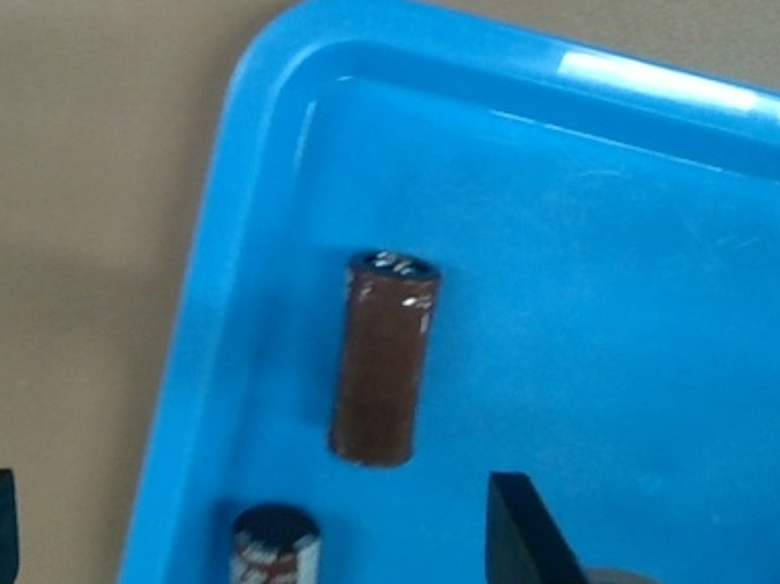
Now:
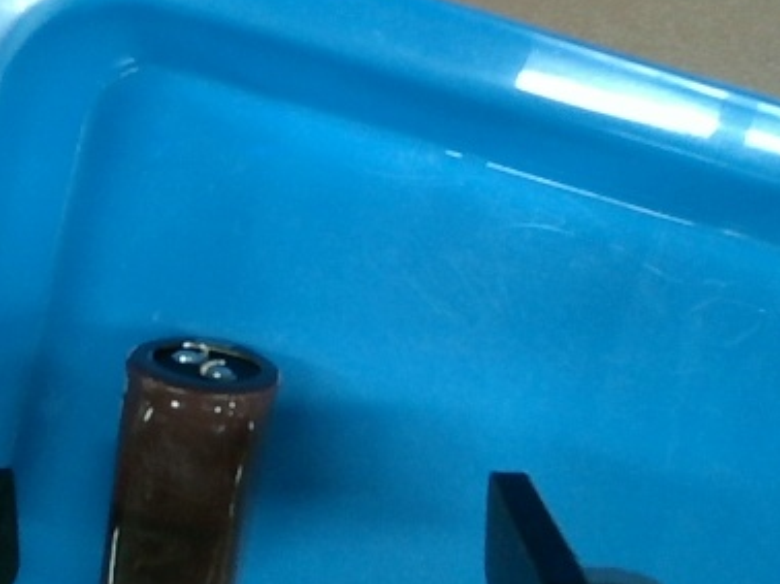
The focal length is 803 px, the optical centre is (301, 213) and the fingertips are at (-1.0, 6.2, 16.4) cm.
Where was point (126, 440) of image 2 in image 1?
[350, 311]
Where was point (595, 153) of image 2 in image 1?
[644, 124]
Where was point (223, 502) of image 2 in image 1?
[413, 348]
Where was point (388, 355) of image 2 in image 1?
[509, 260]
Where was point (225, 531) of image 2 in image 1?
[413, 367]
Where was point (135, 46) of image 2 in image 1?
[350, 67]
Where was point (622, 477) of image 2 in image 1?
[667, 338]
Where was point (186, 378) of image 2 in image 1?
[387, 273]
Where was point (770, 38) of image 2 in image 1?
[765, 40]
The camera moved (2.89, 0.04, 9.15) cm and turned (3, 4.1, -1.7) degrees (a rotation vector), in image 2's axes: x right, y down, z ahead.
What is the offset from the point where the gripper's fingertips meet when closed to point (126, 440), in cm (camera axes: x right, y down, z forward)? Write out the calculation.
Match in image 1: (350, 311)
Lens distortion: small
Without the rotation = (350, 311) rotated by (-3, -4.1, 1.7) degrees = (289, 354)
Disparity in x = 289 - 126 = 163 px
Pixels from centre = 289 - 301 = -12 px
Depth = (focal length * move right - pixels from centre * move ahead) / disparity = (803 * 2.89 - (-12) * 9.15) / 163 = (2320.67 - (-109.8)) / 163 = 2430.47 / 163 = 14.9 cm
Right of the camera = (x - centre x) * depth / focal length = (126 - 301) * 14.9 / 803 = -3.2 cm
Down from the camera = (y - centre y) * depth / focal length = (440 - 213) * 14.9 / 803 = 4.2 cm
From the fingertips = (right, down, depth) - fingertips = (-3.2, 4.2, 14.9) - (-1.0, 6.2, 16.4) = (-2.2, -2.0, -1.5) cm
If I closed now, would that point be between the fingertips? no
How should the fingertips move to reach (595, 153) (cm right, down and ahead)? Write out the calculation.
Match in image 1: (644, 124)
Lens distortion: small
Without the rotation = (644, 124) rotated by (-3, -4.1, 1.7) degrees = (579, 177)
Disparity in y = 177 - 153 = 24 px
Pixels from centre = 177 - 213 = -36 px
Depth = (focal length * move down - pixels from centre * move ahead) / disparity = (803 * 0.04 - (-36) * 9.15) / 24 = (32.12 - (-329.4)) / 24 = 361.52 / 24 = 15.1 cm
Right of the camera = (x - centre x) * depth / focal length = (595 - 301) * 15.1 / 803 = 5.5 cm
Down from the camera = (y - centre y) * depth / focal length = (153 - 213) * 15.1 / 803 = -1.1 cm
From the fingertips = (right, down, depth) - fingertips = (5.5, -1.1, 15.1) - (-1.0, 6.2, 16.4) = (6.5, -7.3, -1.3) cm
If I closed now, would that point be between the fingertips? no
